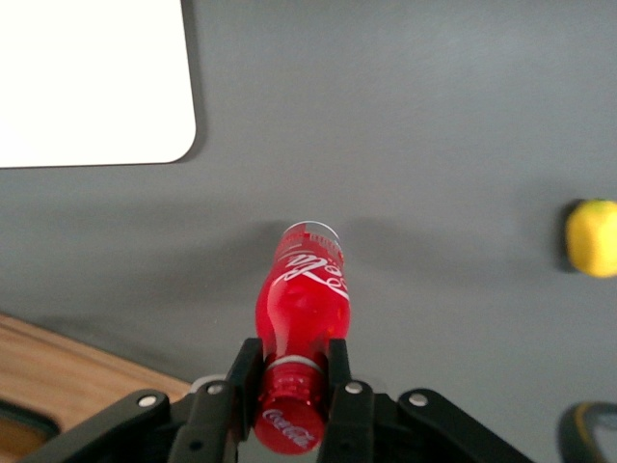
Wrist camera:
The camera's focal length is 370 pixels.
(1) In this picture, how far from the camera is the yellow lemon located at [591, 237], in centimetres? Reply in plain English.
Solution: 35.1 cm or so.
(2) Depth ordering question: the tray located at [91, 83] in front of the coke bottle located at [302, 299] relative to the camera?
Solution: Nope.
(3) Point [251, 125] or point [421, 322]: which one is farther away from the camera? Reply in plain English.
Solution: Point [421, 322] is more distant.
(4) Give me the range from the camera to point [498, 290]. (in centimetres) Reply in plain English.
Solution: The camera is 41.4 cm from point [498, 290].
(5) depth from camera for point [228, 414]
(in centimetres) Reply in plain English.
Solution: That's 10.1 cm.
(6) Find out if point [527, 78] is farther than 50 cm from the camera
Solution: Nope.
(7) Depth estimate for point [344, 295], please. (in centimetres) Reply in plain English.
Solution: Around 19.1 cm.
